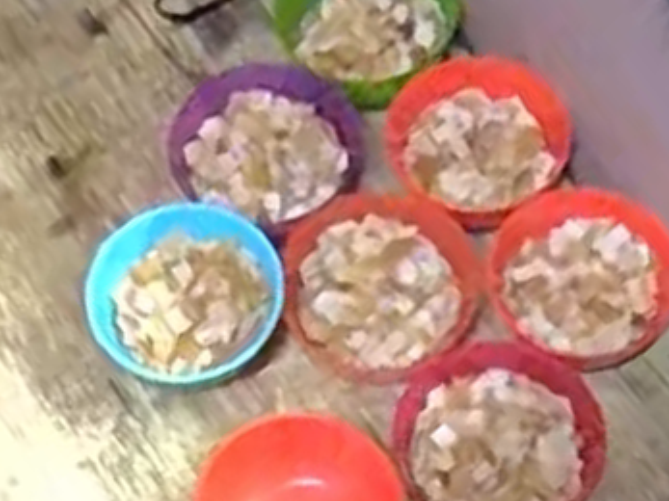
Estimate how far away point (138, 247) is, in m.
0.73
